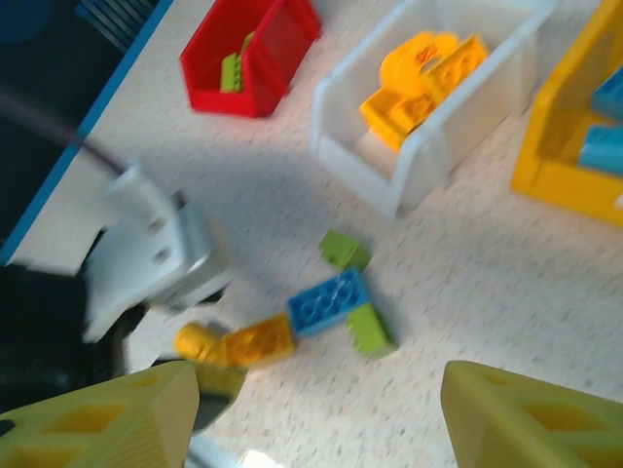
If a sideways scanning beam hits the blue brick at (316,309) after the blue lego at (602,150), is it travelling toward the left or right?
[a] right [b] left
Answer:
b
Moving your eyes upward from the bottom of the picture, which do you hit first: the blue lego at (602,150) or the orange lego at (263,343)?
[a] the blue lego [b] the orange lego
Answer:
b
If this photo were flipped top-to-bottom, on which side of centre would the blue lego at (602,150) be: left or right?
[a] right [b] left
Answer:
a
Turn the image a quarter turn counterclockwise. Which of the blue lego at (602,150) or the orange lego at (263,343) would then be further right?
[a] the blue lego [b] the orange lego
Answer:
b
